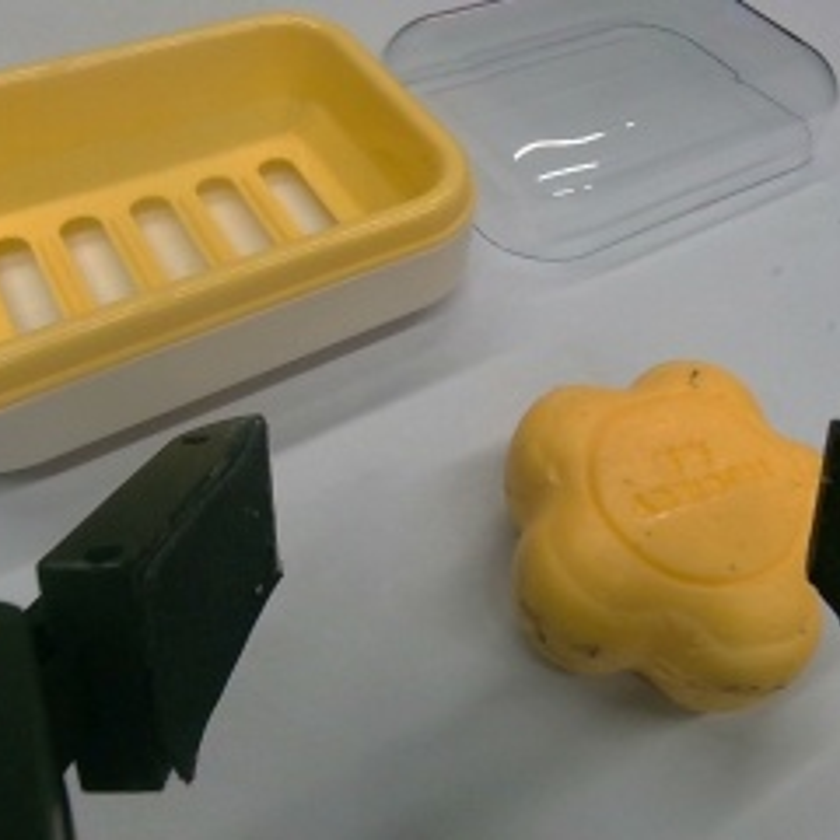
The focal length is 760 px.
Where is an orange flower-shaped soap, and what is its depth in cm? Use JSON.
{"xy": [666, 530], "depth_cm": 12.3}
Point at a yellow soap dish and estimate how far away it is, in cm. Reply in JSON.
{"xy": [138, 222], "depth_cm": 19.5}
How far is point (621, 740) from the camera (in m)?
0.137
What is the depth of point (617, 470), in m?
0.129
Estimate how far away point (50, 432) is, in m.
0.144
